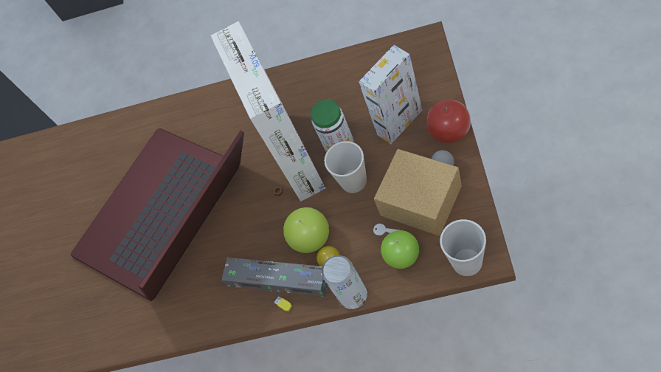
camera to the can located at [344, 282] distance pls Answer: About 1.24 metres.
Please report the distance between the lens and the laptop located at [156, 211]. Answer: About 1.53 metres.
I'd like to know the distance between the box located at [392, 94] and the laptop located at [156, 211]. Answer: About 0.53 metres.
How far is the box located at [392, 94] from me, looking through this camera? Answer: About 1.38 metres.
